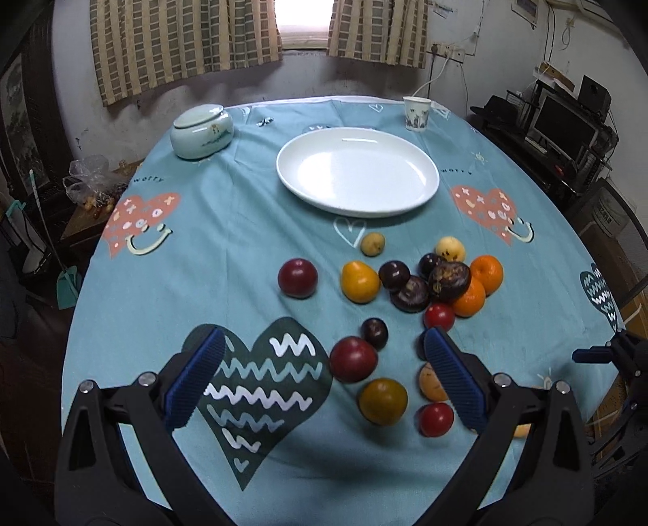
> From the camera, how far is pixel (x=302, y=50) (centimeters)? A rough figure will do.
82 cm
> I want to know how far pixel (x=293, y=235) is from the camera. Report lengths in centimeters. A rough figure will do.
29 cm
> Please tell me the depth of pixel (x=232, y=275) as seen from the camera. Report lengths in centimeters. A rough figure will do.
26 cm
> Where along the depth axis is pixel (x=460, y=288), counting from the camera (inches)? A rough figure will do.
8 in
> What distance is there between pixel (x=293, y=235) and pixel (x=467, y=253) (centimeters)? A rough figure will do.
23 cm
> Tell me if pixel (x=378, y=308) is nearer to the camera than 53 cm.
yes
